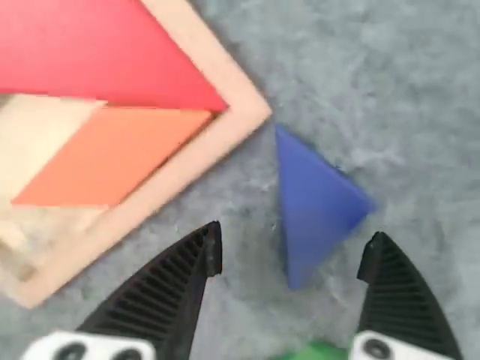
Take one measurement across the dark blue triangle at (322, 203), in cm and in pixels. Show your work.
Actual size: about 3.7 cm
Endpoints: (279, 206), (372, 201)
Size in pixels = sqrt((372 - 279)^2 + (206 - 201)^2) = 93 px
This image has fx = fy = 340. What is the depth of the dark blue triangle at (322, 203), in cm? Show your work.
Depth = focal length * actual size / size in pixels = 340 * 3.7 / 93 = 13.5 cm
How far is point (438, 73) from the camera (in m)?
0.12
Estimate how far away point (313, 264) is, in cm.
14.6
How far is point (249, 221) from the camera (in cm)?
14.3
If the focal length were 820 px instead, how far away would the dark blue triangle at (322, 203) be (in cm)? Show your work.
Depth = focal length * actual size / size in pixels = 820 * 3.7 / 93 = 32.6 cm
